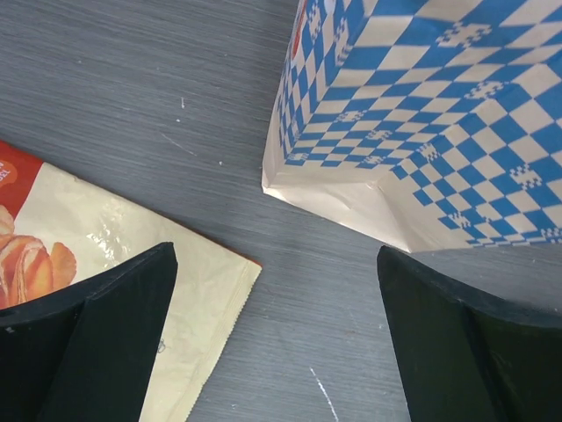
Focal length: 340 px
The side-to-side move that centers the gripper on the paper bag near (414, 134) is 6.9 cm right.
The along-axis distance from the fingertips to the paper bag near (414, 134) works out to 5.7 cm.
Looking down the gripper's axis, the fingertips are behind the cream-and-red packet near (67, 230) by 7.8 cm.
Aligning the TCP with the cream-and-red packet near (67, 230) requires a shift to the left.
